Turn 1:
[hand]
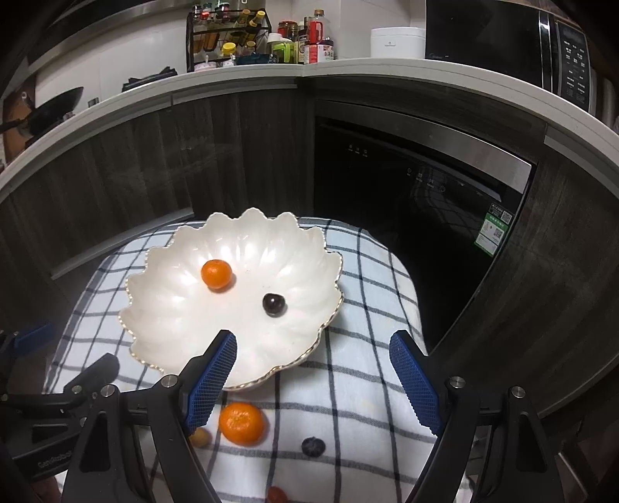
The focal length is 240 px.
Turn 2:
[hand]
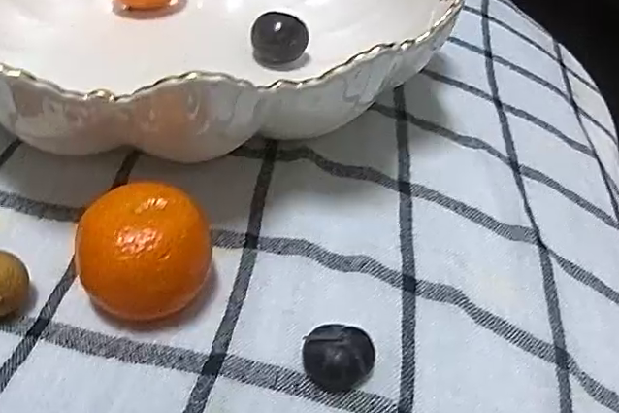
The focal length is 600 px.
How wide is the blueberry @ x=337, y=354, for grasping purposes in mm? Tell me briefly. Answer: Around 22 millimeters, I'd say.
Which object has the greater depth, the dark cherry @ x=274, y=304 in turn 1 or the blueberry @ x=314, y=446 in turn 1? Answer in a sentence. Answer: The dark cherry is further.
